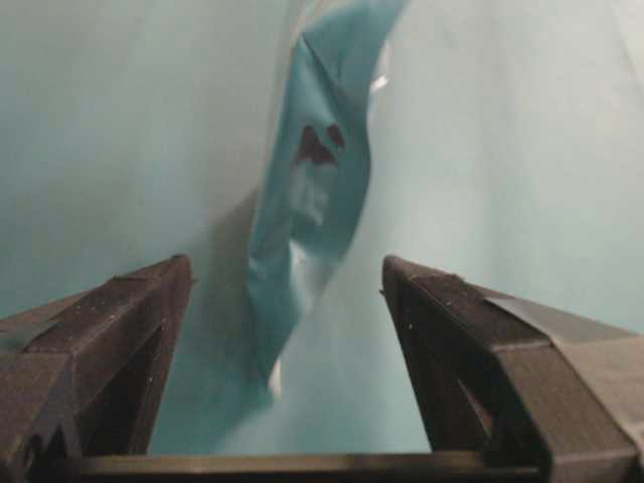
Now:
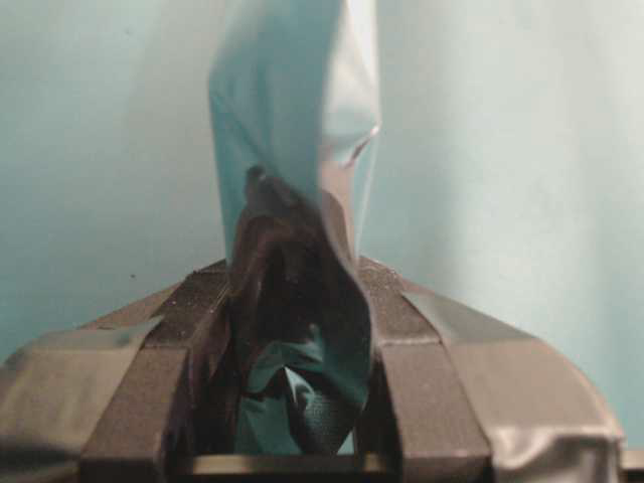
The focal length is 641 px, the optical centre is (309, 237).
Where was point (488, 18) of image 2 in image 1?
[429, 89]
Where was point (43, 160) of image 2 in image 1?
[98, 143]
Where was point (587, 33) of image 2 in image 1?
[500, 108]
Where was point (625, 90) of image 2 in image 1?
[524, 150]
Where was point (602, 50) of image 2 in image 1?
[510, 121]
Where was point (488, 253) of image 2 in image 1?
[415, 245]
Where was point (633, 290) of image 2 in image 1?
[516, 282]
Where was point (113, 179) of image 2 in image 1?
[149, 162]
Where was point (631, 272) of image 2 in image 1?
[516, 270]
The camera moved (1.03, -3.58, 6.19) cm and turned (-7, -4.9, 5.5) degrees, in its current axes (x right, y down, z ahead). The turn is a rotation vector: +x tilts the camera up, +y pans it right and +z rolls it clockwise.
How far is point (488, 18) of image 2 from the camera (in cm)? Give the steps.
Same point in image 1: (429, 89)
Lens distortion: small
Corrected for the turn = (429, 89) rotated by (7, 4.9, -5.5) degrees = (473, -14)
Disparity in y = -14 - 18 = -32 px
Pixels from centre = -14 - 237 = -251 px
Depth = (focal length * move down - pixels from centre * move ahead) / disparity = (641 * (-3.58) - (-251) * 6.19) / (-32) = (-2294.78 - (-1553.69)) / (-32) = -741.09 / (-32) = 23.2 cm
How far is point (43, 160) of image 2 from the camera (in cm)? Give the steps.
Same point in image 1: (98, 143)
Lens distortion: small
Corrected for the turn = (98, 143) rotated by (7, 4.9, -5.5) degrees = (141, 83)
Disparity in x = 141 - 43 = 98 px
Pixels from centre = 141 - 309 = -168 px
Depth = (focal length * move right - pixels from centre * move ahead) / disparity = (641 * 1.03 - (-168) * 6.19) / 98 = (660.23 - (-1039.92)) / 98 = 1700.15 / 98 = 17.3 cm
